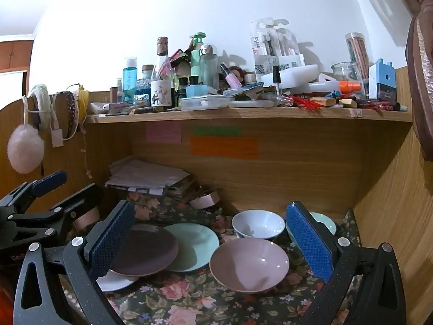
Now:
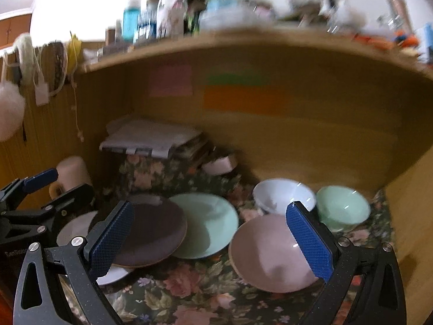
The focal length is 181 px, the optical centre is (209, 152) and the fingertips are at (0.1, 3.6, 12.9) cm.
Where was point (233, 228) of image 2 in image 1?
[214, 248]
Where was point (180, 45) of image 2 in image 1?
[168, 115]
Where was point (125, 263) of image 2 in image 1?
[128, 272]
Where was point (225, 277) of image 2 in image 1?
[208, 285]
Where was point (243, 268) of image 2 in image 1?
[221, 276]
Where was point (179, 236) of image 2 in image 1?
[172, 254]
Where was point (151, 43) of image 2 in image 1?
[147, 110]
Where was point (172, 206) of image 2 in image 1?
[166, 233]
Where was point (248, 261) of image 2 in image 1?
[226, 272]
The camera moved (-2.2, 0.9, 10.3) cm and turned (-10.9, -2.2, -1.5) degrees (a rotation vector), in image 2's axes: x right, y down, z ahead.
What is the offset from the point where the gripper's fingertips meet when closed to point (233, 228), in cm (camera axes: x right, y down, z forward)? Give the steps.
Same point in image 1: (214, 248)
Lens distortion: too large to triangulate
Depth ≈ 32.8 cm
Right of the camera ≈ 4.5 cm
Down from the camera ≈ 14.6 cm
From the fingertips = (right, down, depth) − fingertips = (4.5, 14.6, 32.8) − (0.1, 3.6, 12.9) = (4.4, 11.0, 19.9) cm
If I closed now, would that point be between the fingertips? no
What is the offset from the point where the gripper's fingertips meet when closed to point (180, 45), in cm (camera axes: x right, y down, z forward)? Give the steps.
Same point in image 1: (168, 115)
Lens distortion: too large to triangulate
Depth ≈ 19.5 cm
Right of the camera ≈ -3.7 cm
Down from the camera ≈ -13.4 cm
From the fingertips = (right, down, depth) − fingertips = (-3.7, -13.4, 19.5) − (0.1, 3.6, 12.9) = (-3.8, -17.0, 6.6) cm
If I closed now, would that point be between the fingertips? no
